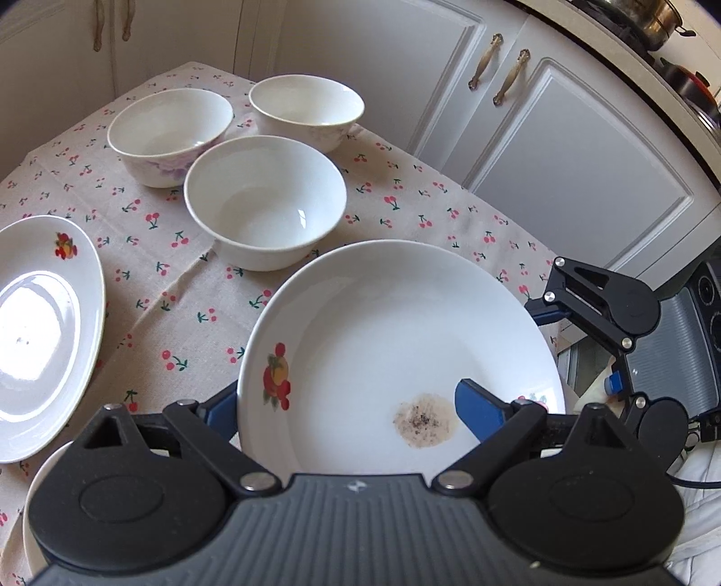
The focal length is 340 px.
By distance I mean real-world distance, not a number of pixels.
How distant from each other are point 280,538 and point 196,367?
0.172 metres

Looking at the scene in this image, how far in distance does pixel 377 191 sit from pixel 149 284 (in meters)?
0.217

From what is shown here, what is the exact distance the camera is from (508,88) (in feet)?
1.655

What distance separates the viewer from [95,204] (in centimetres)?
21.9

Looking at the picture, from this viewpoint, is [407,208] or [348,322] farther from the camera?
[407,208]

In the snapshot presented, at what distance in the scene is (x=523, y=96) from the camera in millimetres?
513

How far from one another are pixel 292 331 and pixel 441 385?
87 millimetres

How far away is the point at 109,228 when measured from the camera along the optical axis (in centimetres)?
21.4

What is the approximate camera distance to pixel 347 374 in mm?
164

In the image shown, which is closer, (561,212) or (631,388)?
(631,388)

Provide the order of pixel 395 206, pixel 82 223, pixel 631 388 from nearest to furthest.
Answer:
pixel 631 388
pixel 82 223
pixel 395 206

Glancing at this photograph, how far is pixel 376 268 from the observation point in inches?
6.87

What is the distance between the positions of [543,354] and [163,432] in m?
0.194

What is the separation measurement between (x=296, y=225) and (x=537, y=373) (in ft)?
0.678

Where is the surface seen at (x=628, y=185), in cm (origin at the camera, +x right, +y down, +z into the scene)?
(57.9, -24.9, 50.9)

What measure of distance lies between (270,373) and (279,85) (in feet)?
0.997

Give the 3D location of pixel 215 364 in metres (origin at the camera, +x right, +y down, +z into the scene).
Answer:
(-0.089, 0.039, 0.195)

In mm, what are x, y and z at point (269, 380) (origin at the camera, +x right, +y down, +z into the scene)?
(-37, 33, 137)

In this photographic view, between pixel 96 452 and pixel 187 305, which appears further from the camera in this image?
pixel 187 305

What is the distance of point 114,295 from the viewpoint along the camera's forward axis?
19.4 centimetres

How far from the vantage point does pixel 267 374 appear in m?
0.136

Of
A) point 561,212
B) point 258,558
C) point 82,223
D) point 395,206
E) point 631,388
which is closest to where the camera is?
point 258,558

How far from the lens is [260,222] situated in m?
0.256
